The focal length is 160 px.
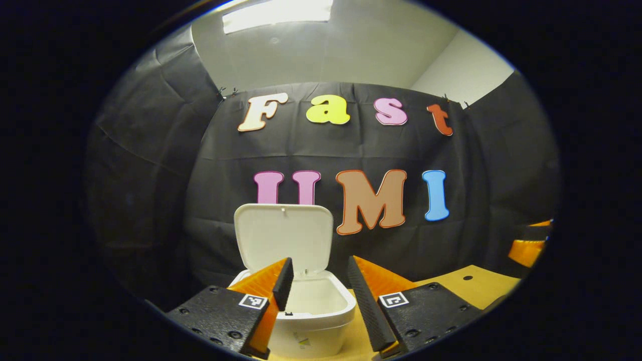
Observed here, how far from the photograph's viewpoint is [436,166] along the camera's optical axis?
62.1cm

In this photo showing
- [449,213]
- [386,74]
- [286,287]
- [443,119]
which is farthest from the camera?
[386,74]

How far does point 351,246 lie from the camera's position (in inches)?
23.85

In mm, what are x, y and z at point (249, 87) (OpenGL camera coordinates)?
(-1043, 1543, -1722)

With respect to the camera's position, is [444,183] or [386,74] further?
[386,74]

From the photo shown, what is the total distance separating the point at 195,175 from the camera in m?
0.637

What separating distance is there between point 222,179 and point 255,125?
1.145 ft

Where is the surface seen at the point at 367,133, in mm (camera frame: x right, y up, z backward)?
(217, 258, -687)

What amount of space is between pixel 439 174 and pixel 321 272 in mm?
700

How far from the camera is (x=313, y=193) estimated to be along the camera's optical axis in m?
0.632

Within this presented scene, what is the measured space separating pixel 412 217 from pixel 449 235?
0.809 feet

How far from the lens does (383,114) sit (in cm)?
69.9

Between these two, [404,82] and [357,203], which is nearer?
[357,203]

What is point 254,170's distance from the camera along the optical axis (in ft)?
2.183

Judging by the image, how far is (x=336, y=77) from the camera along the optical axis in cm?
164.0

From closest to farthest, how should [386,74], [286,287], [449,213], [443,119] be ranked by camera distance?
[286,287] < [449,213] < [443,119] < [386,74]

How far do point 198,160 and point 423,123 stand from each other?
48.16 inches

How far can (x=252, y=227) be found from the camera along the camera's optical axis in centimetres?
26.7

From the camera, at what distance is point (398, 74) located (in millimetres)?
1371

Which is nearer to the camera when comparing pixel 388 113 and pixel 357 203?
pixel 357 203

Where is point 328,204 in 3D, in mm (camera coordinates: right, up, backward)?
(29, -102, -625)

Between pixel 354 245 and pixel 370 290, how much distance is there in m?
0.579

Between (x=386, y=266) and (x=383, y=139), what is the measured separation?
2.217ft
